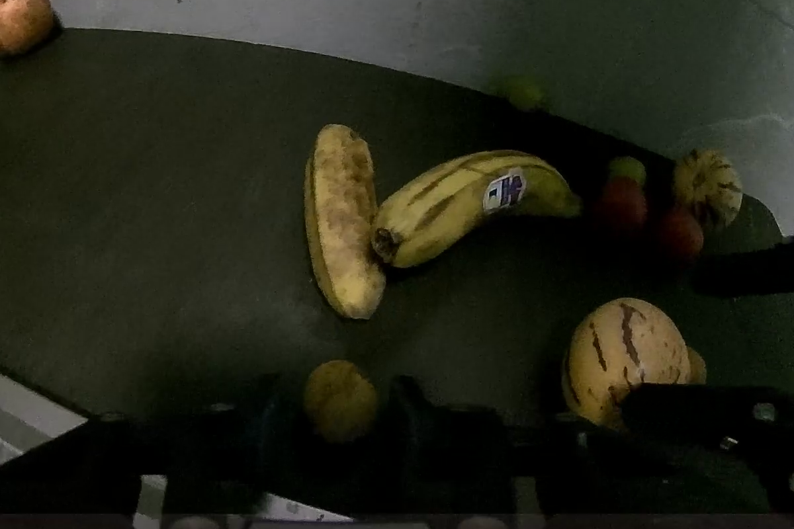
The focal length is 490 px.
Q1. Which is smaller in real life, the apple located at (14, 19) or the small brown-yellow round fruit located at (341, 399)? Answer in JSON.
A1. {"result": "small brown-yellow round fruit"}

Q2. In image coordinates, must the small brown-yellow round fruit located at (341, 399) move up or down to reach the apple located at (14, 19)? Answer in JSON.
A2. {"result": "up"}

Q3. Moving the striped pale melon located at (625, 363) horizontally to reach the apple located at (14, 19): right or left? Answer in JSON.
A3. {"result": "left"}

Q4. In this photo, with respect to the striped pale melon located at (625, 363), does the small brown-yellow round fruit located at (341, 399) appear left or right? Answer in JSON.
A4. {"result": "left"}

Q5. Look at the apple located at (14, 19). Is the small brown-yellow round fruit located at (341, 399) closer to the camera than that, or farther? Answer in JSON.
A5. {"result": "closer"}

